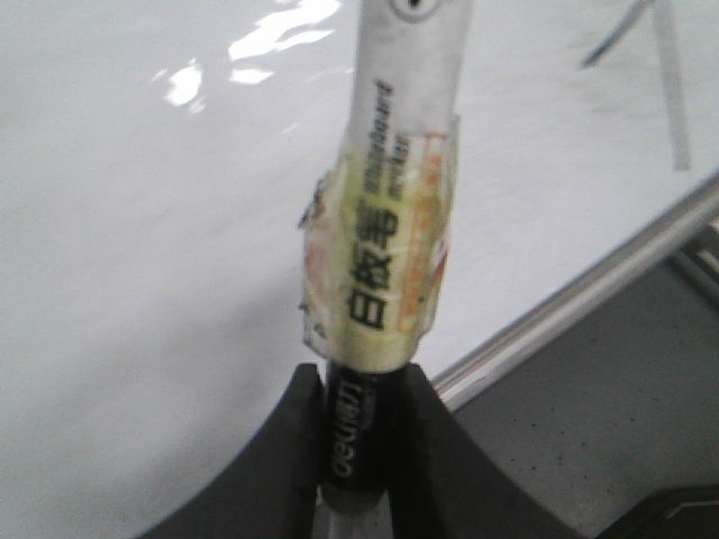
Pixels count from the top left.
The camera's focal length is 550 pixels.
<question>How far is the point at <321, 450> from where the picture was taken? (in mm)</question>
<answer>It's 90 millimeters away.</answer>
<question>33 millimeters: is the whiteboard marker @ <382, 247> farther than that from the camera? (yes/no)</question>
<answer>Yes</answer>
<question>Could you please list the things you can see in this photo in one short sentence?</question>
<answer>I can see a whiteboard marker with a worn yellow label, dark gripper fingers, a shiny white surface with a metallic edge, and a dark grey area beside it.</answer>
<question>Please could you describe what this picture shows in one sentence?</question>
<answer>The picture shows a close-up of a Deli whiteboard marker with a peeling yellow label near dark gripper fingers, in front of a glossy white surface with a metallic edge.</answer>
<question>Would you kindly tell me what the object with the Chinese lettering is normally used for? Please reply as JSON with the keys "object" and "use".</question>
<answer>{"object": "whiteboard marker", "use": "writing or drawing on a whiteboard"}</answer>
